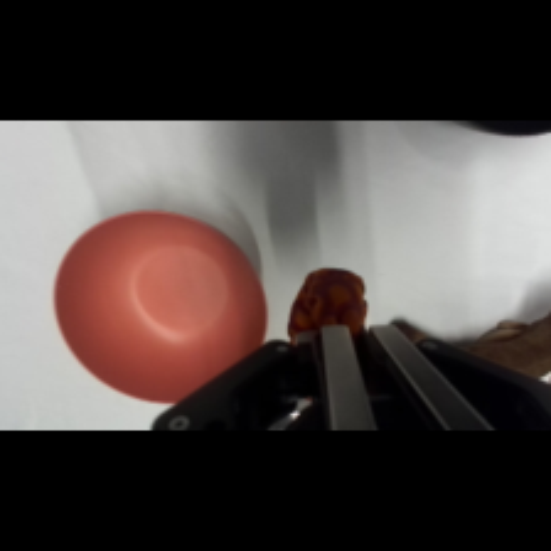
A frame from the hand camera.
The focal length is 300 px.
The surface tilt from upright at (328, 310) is 46 degrees.
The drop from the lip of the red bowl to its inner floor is 6 cm.
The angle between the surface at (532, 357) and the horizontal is 34 degrees.
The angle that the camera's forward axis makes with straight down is 17 degrees.
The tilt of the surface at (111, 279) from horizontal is 57 degrees.
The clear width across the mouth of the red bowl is 16 cm.
